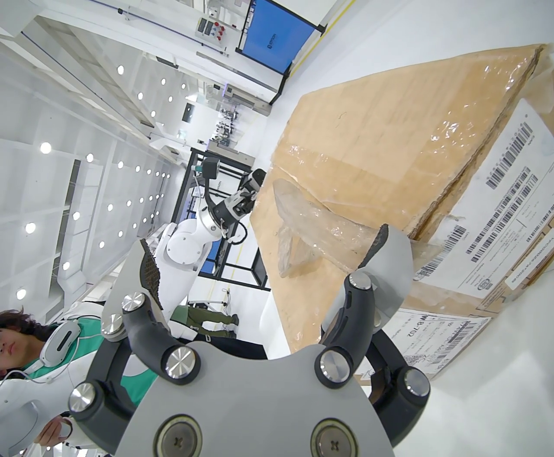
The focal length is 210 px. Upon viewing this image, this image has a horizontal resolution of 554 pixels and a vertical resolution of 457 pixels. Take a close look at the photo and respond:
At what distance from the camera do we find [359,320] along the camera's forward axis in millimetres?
68

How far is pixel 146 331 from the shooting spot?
0.216 ft

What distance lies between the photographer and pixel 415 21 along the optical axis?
1186 mm

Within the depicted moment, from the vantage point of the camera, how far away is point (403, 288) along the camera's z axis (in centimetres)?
7.9

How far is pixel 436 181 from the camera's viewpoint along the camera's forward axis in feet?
0.33

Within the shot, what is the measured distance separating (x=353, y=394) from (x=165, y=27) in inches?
150.09

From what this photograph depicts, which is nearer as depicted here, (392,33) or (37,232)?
(392,33)

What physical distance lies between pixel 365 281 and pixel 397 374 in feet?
0.10

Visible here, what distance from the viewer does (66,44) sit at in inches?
99.30

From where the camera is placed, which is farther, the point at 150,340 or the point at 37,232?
the point at 37,232

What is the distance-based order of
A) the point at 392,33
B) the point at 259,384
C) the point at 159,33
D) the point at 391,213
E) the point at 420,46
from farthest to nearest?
the point at 159,33, the point at 392,33, the point at 420,46, the point at 391,213, the point at 259,384

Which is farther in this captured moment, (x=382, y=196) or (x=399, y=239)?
(x=382, y=196)

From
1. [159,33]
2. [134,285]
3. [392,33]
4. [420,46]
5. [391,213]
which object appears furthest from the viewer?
[159,33]

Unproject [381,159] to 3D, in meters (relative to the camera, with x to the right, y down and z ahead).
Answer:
(0.077, -0.044, 0.137)

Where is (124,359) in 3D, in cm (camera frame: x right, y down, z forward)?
(-5.2, 4.9, 7.2)

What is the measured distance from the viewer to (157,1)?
2.34 meters

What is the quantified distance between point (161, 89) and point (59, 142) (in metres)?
2.59

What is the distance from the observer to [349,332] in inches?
2.58

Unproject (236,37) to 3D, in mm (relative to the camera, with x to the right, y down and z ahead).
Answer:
(-461, -2692, 2846)

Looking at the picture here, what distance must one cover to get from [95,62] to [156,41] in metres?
1.26

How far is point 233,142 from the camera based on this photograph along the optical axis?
4802 millimetres

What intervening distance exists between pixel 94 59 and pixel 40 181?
1.96m

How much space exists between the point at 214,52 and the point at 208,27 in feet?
0.96
